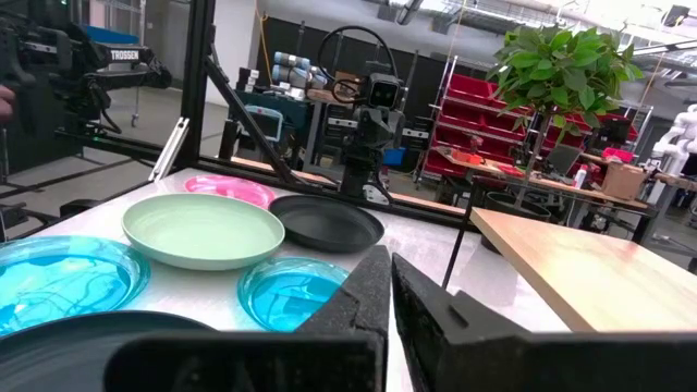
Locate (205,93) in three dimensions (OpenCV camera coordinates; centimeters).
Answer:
(-29.7, -21.3, 71.7)

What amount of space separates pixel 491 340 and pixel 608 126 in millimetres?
4300

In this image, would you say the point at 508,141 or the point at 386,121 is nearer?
the point at 386,121

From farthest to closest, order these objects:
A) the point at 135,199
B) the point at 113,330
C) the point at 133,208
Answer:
the point at 135,199 > the point at 133,208 > the point at 113,330

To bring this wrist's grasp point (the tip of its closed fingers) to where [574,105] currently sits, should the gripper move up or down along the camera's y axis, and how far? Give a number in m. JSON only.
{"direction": "up", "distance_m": 0.162}

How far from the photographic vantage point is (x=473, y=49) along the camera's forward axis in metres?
3.817

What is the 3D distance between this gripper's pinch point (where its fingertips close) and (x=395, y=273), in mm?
21

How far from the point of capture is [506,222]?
34.8 cm

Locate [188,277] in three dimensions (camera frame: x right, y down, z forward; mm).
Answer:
(-181, 89, 392)

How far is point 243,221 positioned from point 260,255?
0.117 m

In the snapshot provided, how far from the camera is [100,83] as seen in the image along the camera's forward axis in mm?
723

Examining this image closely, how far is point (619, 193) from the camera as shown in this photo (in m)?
2.681

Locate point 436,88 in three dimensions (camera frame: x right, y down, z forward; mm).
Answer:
(878, -1121, 3639)

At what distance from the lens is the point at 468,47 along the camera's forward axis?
381.9 centimetres

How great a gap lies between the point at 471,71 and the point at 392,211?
343.7 cm

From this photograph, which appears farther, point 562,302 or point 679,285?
point 679,285

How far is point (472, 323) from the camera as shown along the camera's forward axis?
0.061m

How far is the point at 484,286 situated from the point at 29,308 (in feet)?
1.743

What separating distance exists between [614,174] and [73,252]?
3.314 metres

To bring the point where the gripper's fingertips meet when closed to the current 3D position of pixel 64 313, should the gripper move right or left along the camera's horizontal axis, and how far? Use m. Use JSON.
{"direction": "left", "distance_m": 0.254}

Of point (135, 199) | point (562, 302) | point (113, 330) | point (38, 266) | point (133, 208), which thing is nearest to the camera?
point (562, 302)

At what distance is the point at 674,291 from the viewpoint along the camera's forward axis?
27.5cm

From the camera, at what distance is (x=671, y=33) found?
3620 millimetres

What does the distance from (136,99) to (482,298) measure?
4.234 meters

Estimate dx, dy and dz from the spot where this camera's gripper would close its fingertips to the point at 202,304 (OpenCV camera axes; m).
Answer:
(-0.161, 0.089, 0.245)

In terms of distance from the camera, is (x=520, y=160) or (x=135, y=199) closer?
(x=135, y=199)

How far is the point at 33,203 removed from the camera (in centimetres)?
208.2
